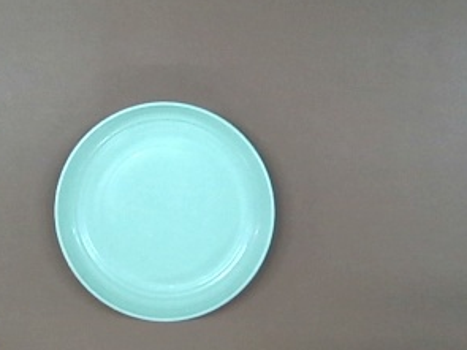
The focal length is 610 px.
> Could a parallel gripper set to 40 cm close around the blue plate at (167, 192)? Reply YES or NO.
YES
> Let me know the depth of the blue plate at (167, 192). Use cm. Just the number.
57.3
